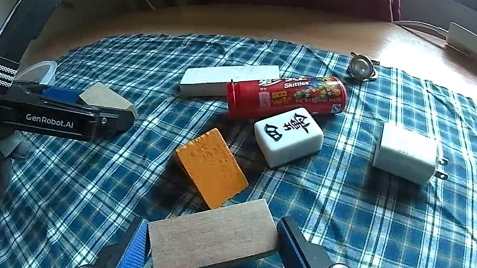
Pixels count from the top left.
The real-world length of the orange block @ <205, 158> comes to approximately 4 centimetres.
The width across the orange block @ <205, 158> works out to 3 centimetres.
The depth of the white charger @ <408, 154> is 12 centimetres.
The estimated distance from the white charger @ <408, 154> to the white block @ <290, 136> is 8 centimetres.
